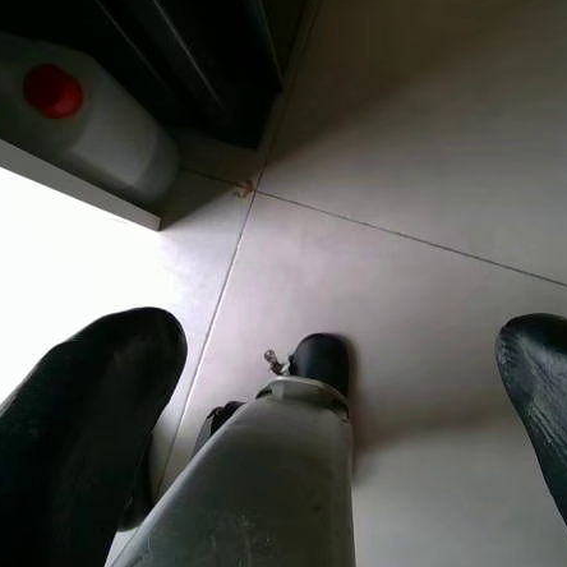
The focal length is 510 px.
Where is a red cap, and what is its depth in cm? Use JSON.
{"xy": [44, 104], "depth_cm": 43.0}
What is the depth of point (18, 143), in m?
0.445
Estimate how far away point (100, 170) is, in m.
0.515
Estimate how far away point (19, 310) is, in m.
0.682
